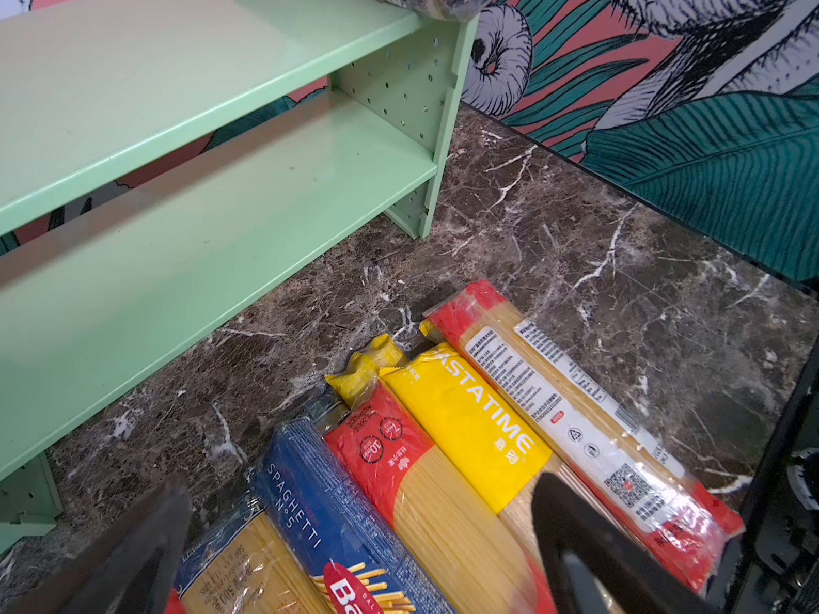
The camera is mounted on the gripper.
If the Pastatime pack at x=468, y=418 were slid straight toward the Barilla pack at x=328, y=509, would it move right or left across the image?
left

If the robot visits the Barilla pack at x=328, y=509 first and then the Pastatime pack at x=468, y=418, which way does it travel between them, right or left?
right

